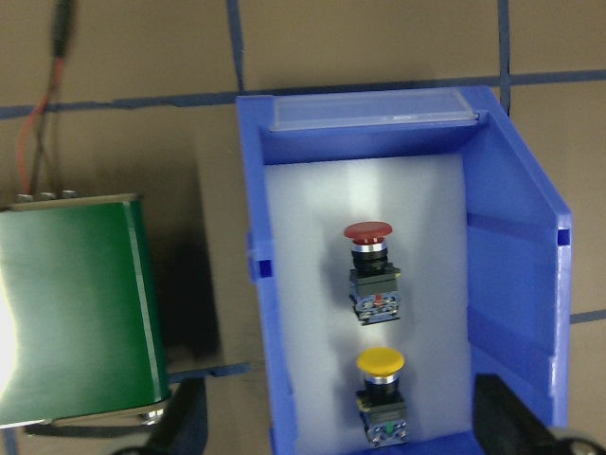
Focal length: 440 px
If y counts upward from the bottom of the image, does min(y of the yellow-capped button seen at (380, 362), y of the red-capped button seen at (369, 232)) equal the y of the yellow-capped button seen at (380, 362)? yes
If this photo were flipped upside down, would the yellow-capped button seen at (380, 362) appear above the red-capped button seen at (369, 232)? yes
